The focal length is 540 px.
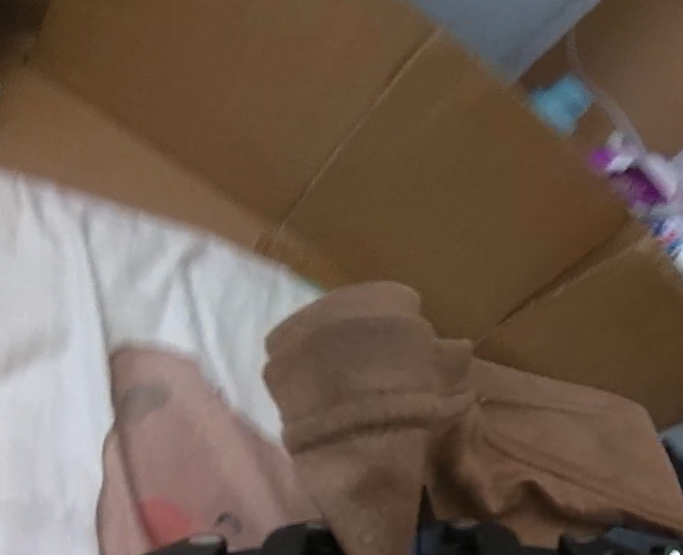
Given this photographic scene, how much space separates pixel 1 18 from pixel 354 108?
28.4 cm

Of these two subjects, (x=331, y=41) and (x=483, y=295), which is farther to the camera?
(x=483, y=295)

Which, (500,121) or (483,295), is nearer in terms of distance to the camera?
(500,121)

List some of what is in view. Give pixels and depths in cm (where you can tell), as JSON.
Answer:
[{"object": "brown garment", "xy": [361, 399]}, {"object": "flattened cardboard sheet", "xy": [361, 152], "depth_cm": 34.5}]

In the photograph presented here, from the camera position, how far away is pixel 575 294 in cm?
34.9

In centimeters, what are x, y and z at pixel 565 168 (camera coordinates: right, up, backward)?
(14.9, 7.9, -33.9)

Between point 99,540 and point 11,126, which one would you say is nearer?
point 99,540

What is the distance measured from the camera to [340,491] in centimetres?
9.8

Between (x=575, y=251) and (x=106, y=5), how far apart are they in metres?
0.378

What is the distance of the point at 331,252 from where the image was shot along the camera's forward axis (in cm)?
41.0

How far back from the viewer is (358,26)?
0.290 m

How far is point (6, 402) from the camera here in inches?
8.13

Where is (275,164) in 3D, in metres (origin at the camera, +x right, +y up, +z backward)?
(-0.045, 0.077, -0.357)

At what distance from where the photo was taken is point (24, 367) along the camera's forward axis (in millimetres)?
223

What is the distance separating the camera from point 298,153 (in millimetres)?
350

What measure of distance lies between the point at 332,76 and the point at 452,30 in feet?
0.270

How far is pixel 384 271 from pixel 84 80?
27.1 cm

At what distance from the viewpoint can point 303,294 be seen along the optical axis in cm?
36.1
